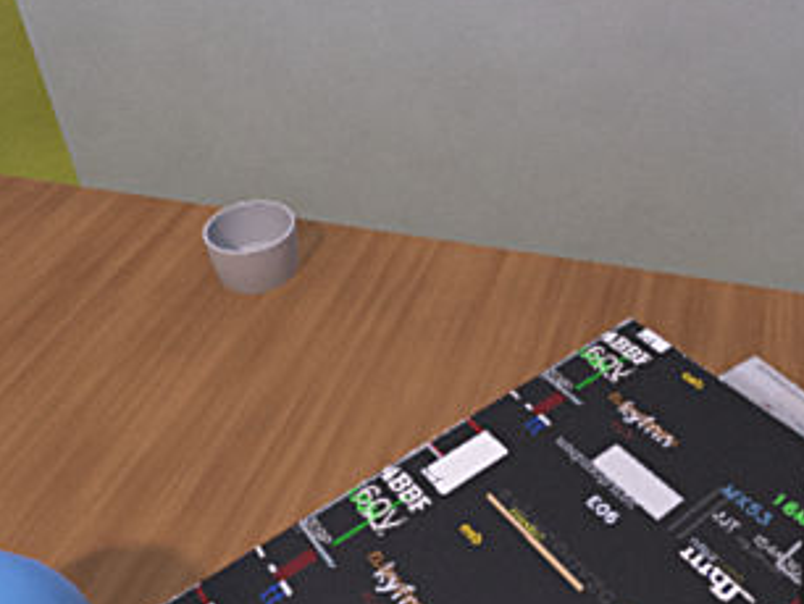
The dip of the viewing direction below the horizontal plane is 40 deg.
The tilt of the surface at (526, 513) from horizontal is 0 deg.
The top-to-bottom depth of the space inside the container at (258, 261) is 2.0cm.
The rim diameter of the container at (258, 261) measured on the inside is 3.5cm.
